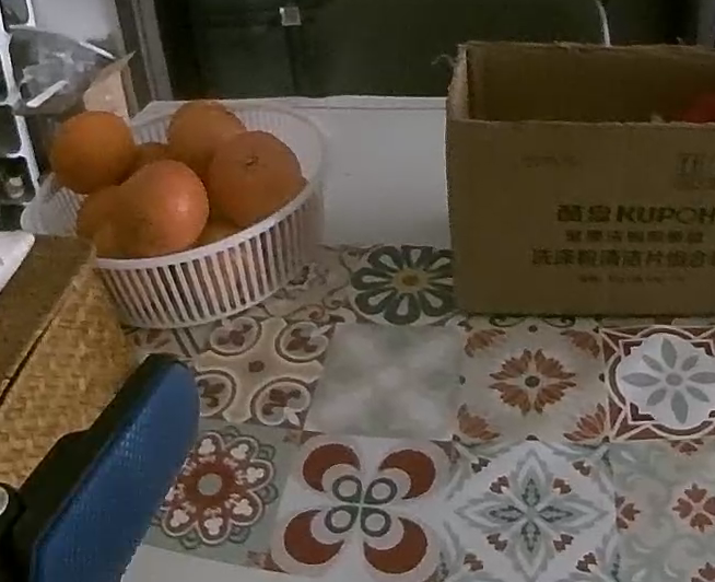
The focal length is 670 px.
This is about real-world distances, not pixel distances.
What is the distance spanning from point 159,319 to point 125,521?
416mm

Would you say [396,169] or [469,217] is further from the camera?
[396,169]

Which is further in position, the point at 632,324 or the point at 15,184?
the point at 15,184

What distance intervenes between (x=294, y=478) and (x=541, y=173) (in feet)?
0.762

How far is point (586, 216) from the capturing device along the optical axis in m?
0.394

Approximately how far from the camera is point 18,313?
1.245 feet

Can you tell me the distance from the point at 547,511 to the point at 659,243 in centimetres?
18.4

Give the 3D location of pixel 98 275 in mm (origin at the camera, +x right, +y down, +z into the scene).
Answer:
(-178, -5, 439)

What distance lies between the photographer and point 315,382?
0.446 meters

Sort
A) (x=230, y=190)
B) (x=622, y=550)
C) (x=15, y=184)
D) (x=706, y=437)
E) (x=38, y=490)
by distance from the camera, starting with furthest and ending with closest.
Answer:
(x=15, y=184) → (x=230, y=190) → (x=706, y=437) → (x=622, y=550) → (x=38, y=490)

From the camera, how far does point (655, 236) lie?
39.3 cm

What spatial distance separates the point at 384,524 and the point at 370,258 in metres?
0.240

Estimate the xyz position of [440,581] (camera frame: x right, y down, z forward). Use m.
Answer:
(0.036, 0.151, 0.323)

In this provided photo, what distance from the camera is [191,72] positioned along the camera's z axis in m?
1.852

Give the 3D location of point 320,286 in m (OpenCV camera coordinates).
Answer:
(-0.028, -0.003, 0.521)

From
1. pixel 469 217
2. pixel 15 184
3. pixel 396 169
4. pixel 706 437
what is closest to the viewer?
pixel 706 437

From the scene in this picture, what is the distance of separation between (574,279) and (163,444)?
0.370 metres

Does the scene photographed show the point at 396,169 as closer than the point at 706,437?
No

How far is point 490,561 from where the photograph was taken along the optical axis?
328 millimetres

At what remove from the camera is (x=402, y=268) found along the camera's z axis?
525mm

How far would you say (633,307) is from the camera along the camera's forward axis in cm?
43.5

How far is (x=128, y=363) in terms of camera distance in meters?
0.471

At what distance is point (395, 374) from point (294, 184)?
0.152 metres
